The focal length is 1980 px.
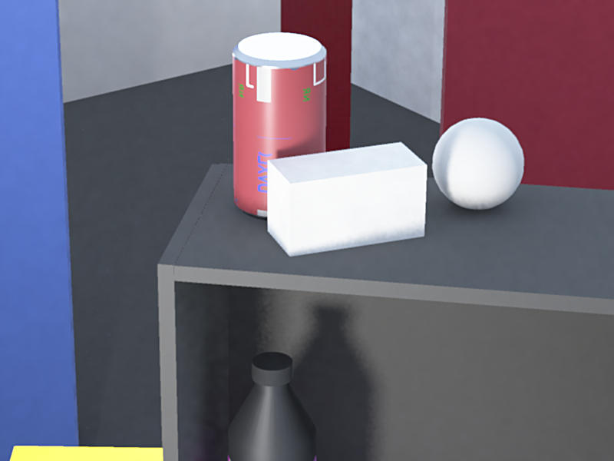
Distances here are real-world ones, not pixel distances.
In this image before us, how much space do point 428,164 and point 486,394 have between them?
3.825 m

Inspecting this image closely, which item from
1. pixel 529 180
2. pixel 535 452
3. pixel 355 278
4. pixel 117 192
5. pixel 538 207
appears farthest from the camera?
pixel 117 192

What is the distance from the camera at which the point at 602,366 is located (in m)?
1.528

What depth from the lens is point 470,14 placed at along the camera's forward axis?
468.6 centimetres

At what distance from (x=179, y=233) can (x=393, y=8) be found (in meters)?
4.360

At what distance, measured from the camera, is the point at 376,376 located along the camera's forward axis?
1564 millimetres

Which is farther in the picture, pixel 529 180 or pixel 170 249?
pixel 529 180

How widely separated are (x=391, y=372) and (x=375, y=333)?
0.116ft

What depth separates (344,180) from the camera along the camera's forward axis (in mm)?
1354

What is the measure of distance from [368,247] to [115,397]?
2843 millimetres

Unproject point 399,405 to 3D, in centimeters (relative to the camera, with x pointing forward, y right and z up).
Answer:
(157.1, 7.3, -13.9)

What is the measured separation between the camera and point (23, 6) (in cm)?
329.3

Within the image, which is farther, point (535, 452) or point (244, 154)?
point (535, 452)

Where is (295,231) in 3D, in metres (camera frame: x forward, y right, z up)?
(1.355, -0.008, -0.001)

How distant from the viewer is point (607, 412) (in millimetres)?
1544

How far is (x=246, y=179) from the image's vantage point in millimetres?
1408

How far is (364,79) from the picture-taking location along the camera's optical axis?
588.8 cm
